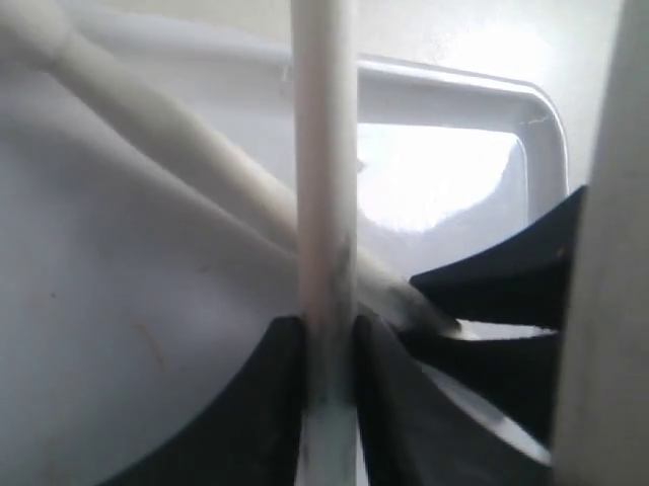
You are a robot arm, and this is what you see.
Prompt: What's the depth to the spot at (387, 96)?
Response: Depth: 7.0 inches.

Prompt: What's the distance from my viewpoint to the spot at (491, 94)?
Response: The depth is 8.2 inches.

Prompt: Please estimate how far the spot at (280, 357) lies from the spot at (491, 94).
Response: Roughly 6.2 inches in a straight line.

